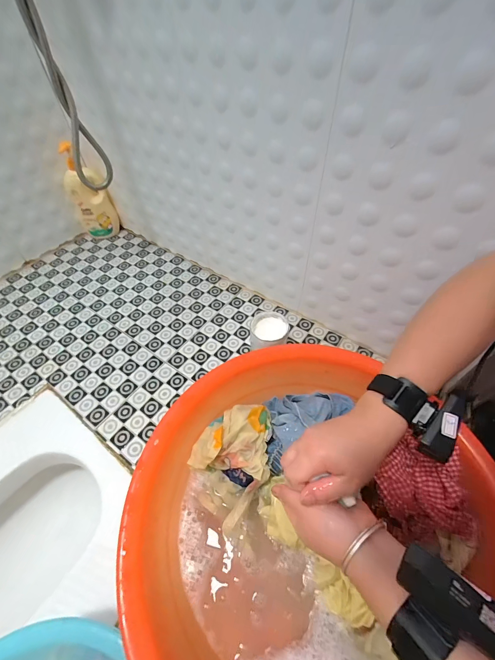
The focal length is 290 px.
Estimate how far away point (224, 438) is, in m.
0.43
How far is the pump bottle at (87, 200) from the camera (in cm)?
82.1
